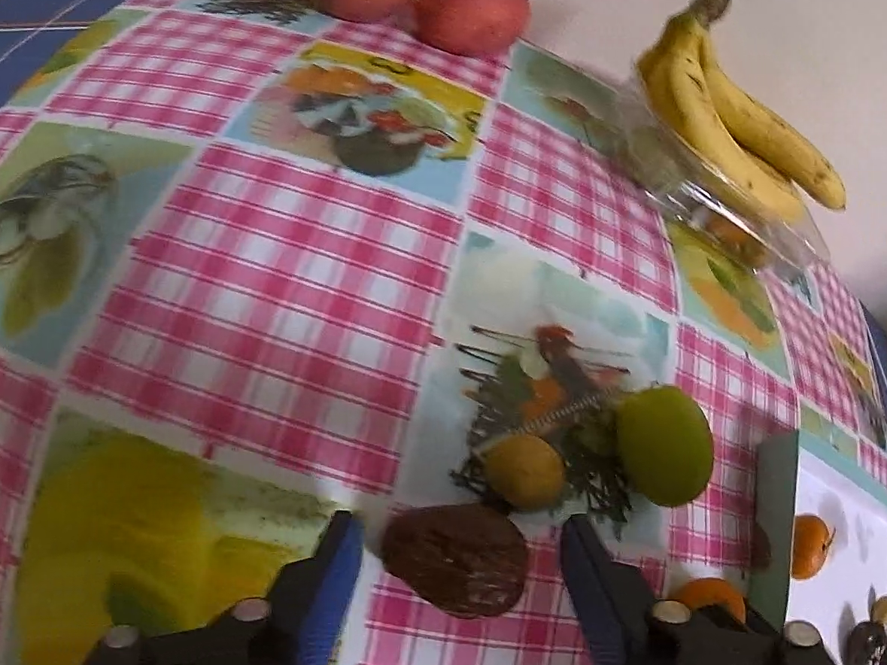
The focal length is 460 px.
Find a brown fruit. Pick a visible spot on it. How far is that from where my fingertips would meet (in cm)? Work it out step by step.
Where the fingertips would meet: at (455, 519), depth: about 13.1 cm
Brown fruit: at (457, 572), depth: about 12.4 cm
Forward = object depth - fingertip depth = 12.4 - 13.1 = -0.7 cm
Right of the fingertips: about 0.1 cm
Down from the fingertips: about 1.4 cm
Total distance = sqrt(forward^2 + right^2 + down^2) = sqrt((-0.7)^2 + 0.1^2 + 1.4^2) = 1.6 cm
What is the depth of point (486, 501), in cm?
15.9
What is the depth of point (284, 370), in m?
0.148
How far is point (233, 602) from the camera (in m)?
0.118
